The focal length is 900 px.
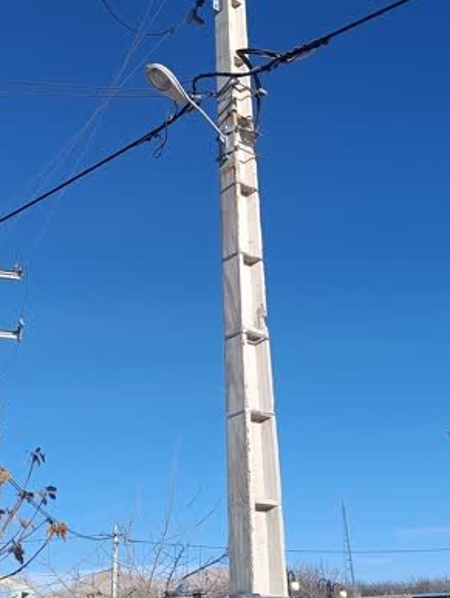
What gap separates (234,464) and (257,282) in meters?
1.68

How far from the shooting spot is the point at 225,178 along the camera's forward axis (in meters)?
8.43

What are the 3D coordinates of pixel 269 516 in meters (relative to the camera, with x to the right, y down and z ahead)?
(0.36, 1.78, 7.40)

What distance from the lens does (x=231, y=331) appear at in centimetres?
782

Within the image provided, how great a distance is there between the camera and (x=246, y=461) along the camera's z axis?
7317 millimetres

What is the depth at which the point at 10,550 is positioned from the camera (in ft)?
50.3

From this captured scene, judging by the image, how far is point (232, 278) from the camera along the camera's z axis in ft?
26.3

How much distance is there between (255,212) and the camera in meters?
8.40

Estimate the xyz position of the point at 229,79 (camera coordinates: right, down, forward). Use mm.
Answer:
(41, -2121, 8670)

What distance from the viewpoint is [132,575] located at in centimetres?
1171

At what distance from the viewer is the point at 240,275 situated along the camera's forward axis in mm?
7975

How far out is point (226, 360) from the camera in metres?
7.75

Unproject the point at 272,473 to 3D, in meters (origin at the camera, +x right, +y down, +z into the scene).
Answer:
(0.39, 1.44, 7.48)
